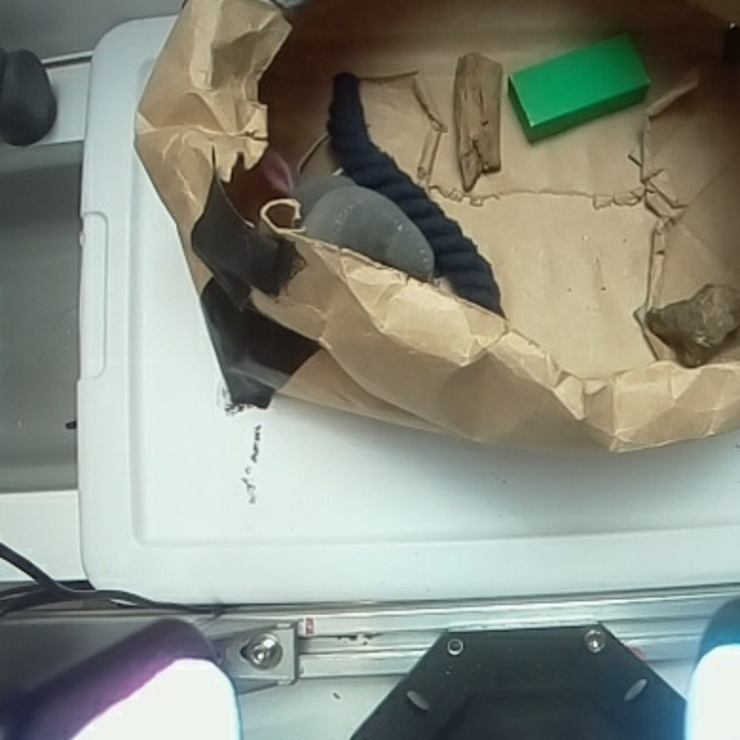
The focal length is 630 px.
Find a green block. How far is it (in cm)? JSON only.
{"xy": [577, 86], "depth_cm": 29.4}
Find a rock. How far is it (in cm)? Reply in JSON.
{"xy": [703, 321], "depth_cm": 26.7}
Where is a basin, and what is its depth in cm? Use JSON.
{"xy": [8, 333], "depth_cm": 30.6}
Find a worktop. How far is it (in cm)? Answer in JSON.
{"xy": [530, 513], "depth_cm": 29.0}
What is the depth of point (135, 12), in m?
0.300
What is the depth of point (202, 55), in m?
0.205
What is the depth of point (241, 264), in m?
0.196
